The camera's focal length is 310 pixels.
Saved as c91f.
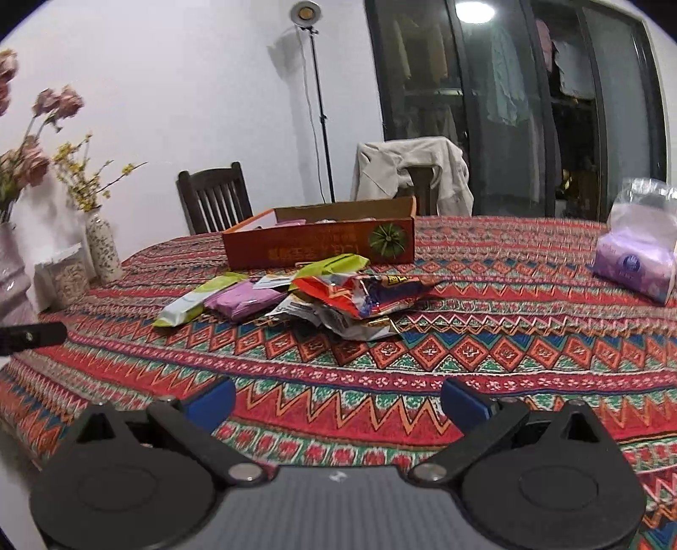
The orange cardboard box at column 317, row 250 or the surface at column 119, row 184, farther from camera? The surface at column 119, row 184 is deeper.
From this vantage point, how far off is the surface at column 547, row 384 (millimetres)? The depth is 199 mm.
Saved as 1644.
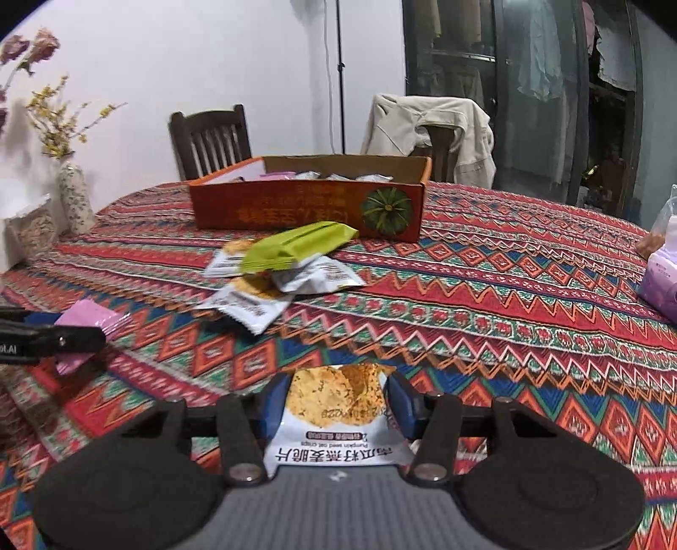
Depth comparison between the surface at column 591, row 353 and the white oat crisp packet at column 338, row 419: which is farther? The surface at column 591, row 353 is farther.
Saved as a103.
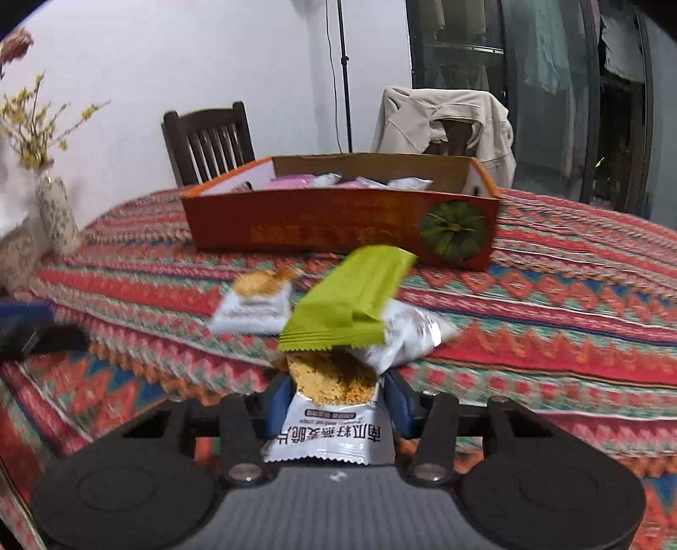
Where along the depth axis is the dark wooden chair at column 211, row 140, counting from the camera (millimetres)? Depth: 890 mm.
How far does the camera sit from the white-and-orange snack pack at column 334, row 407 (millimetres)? 121 mm from the camera.
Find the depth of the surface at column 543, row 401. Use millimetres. Somewhere near 144 mm.
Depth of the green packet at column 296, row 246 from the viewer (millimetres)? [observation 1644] About 250 mm.
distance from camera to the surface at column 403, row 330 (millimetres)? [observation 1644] The depth is 225 mm.
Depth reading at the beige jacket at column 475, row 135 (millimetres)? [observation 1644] Around 1003 mm.
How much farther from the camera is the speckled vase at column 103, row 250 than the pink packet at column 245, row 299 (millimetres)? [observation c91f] Roughly 226 mm farther from the camera.
